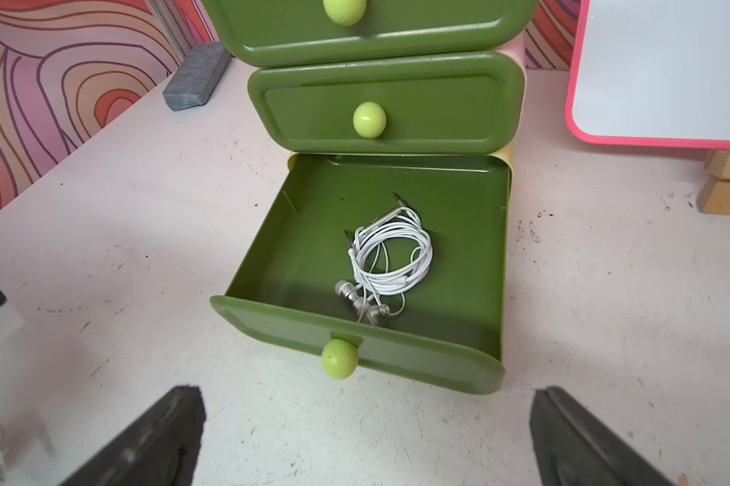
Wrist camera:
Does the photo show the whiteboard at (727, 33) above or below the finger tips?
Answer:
above
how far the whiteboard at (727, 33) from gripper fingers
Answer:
12.5 in
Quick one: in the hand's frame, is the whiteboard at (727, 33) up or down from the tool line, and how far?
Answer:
up 3.4 in
